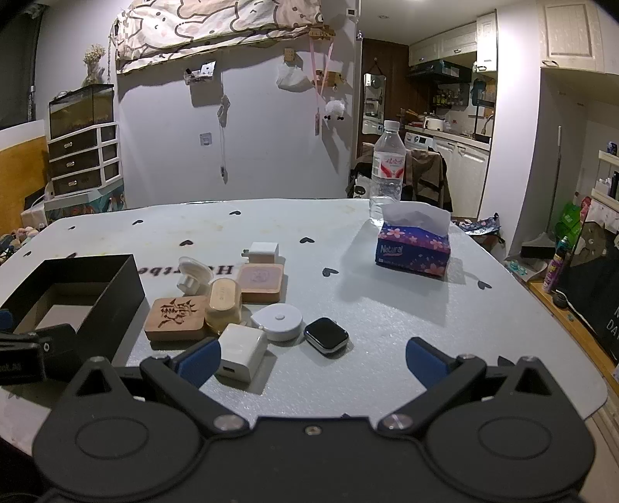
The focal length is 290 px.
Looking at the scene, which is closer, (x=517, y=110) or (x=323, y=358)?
(x=323, y=358)

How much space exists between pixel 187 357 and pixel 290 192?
123.7cm

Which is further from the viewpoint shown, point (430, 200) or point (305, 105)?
point (430, 200)

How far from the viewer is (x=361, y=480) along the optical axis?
0.128 ft

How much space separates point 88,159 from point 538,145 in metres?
2.208

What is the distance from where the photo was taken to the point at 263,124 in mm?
1110

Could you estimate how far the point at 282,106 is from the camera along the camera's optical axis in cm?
107.8

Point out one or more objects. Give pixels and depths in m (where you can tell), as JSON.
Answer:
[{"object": "plug adapter", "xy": [263, 251], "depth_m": 0.426}, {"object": "water bottle", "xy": [386, 166]}, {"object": "pink-topped wooden block", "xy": [259, 283], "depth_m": 0.373}, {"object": "round white tape measure", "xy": [278, 321], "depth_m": 0.308}, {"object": "desk", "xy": [386, 301], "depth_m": 0.367}, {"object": "beige earbud case", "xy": [224, 305], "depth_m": 0.294}]

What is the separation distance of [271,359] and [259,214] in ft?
1.388

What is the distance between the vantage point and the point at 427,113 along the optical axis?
2783 mm

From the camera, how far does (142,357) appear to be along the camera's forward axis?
0.869 ft

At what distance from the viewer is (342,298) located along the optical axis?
37.2 centimetres

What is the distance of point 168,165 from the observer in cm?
114.8

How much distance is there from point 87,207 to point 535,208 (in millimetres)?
2266

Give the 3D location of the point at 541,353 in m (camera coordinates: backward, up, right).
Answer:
(-0.268, -0.107, 0.282)

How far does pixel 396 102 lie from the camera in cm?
283.5

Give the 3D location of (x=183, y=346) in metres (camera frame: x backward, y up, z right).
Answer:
(-0.284, -0.086, -0.145)

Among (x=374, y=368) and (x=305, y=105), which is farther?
(x=305, y=105)
